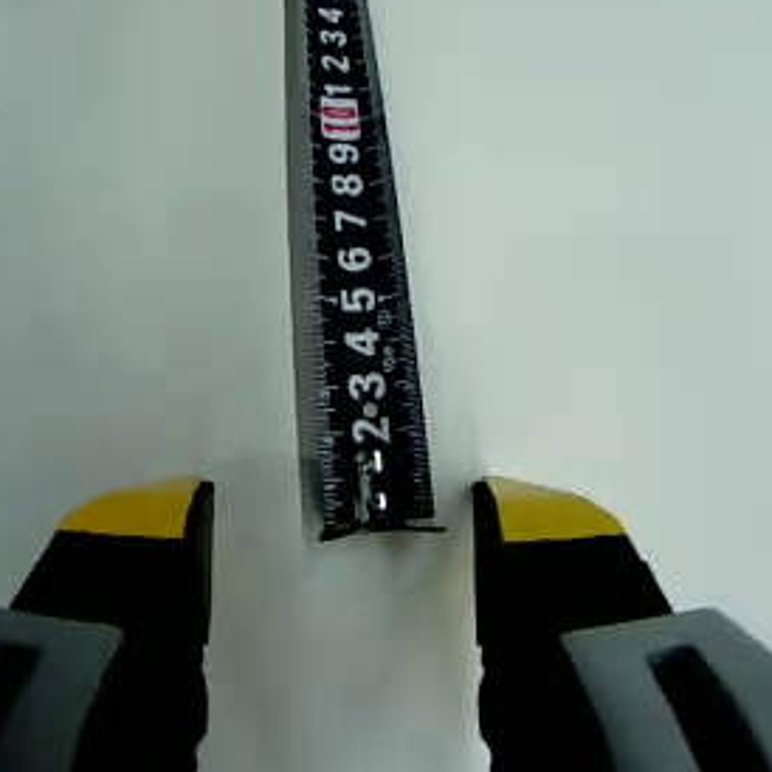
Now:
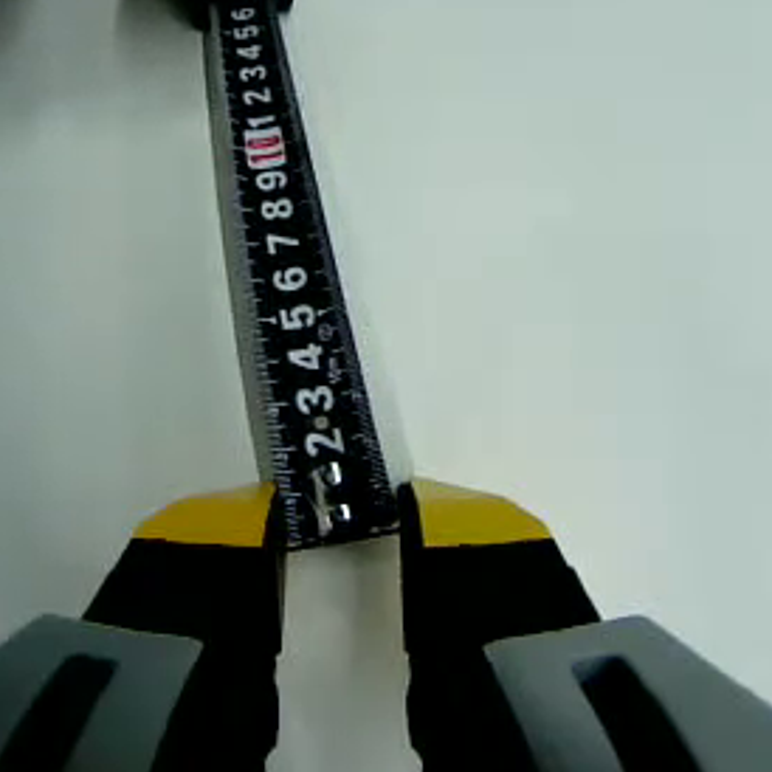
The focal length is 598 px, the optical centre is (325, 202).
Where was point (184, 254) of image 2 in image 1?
[240, 55]
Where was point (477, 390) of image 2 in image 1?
[481, 194]
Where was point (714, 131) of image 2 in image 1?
[726, 41]
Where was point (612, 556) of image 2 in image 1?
[589, 373]
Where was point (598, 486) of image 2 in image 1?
[582, 302]
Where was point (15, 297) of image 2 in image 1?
[83, 79]
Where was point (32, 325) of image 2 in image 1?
[95, 101]
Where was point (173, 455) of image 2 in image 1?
[203, 212]
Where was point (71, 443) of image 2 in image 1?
[112, 198]
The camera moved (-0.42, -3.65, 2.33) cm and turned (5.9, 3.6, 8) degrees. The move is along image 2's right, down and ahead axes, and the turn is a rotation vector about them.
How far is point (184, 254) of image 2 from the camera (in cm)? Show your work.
In image 1: (240, 55)
Lens distortion: small
Corrected for the turn = (240, 55) rotated by (-5.9, -3.6, -8) degrees = (188, 133)
Disparity in y = 133 − 254 = -121 px
Pixels from centre = 133 − 202 = -69 px
Depth = (focal length × move down − pixels from centre × move ahead) / disparity = (598 × (-3.65) − (-69) × 2.33) / (-121) = (-2182.7 − (-160.77)) / (-121) = -2021.93 / (-121) = 16.7 cm
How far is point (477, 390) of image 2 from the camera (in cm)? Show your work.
In image 1: (481, 194)
Lens distortion: too large to triangulate
Depth by eye ≈ 13.7 cm
